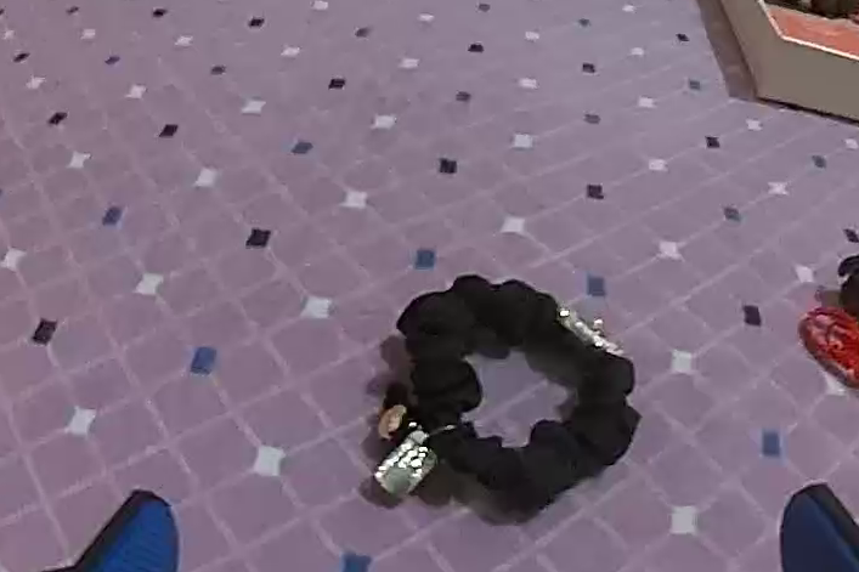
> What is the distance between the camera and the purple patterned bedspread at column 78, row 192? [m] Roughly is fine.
About 0.24 metres
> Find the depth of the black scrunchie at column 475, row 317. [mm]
About 198 millimetres
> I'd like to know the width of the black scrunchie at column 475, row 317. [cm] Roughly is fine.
About 6 centimetres
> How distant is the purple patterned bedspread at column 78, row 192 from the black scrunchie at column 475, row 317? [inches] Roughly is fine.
About 6 inches
